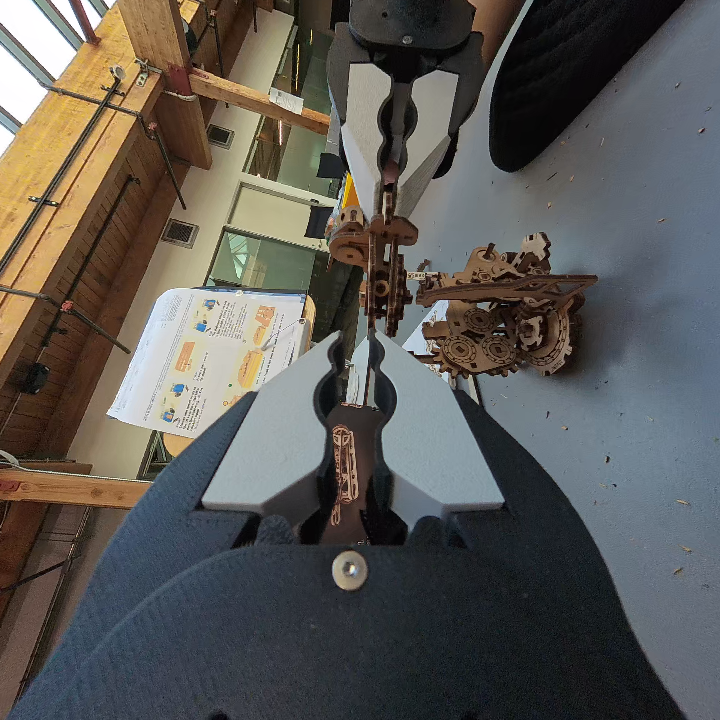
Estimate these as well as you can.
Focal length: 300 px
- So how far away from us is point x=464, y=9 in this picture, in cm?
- 17.6 cm
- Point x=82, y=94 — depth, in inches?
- 133.2 in
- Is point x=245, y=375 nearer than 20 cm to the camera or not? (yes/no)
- no
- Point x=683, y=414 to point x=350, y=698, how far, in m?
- 0.142 m
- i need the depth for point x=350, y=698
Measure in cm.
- 3.8 cm
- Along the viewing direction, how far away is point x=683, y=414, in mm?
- 111 mm
